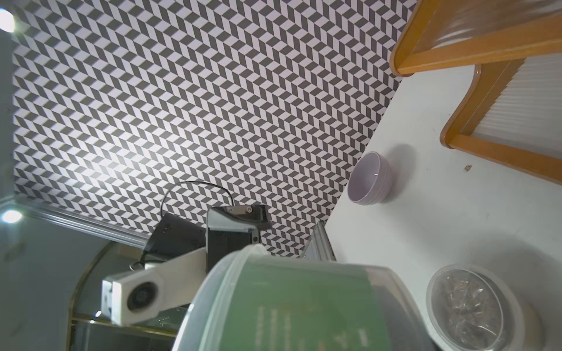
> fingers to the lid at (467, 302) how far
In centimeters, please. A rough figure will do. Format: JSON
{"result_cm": 20}
